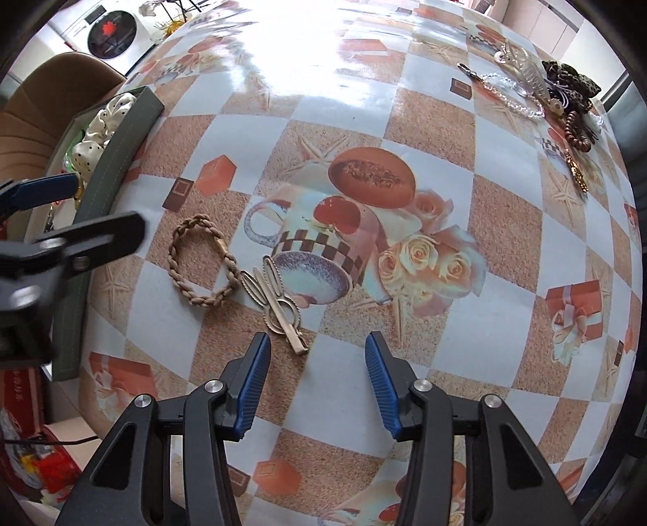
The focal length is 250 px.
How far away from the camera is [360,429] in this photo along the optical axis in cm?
12.0

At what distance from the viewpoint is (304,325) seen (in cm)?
13.1

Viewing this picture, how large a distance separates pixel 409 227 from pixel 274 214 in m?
0.079

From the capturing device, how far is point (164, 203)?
0.504ft

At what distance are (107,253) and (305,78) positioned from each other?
189 millimetres

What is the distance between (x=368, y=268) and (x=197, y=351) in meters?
0.113

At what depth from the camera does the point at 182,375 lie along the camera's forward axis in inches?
5.31

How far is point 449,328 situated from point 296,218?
0.107 m

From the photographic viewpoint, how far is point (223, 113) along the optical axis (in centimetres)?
15.9

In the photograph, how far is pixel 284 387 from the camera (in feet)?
0.420

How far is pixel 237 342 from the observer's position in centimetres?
13.4

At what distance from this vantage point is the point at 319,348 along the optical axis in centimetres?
12.9

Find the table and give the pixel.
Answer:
(364,121)

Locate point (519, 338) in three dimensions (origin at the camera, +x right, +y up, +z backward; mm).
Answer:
(129, -39, -115)

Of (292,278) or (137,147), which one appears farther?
(137,147)

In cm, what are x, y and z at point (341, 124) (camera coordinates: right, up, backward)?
(1.7, 10.3, -14.6)

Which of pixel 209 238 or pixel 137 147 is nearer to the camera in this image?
pixel 209 238
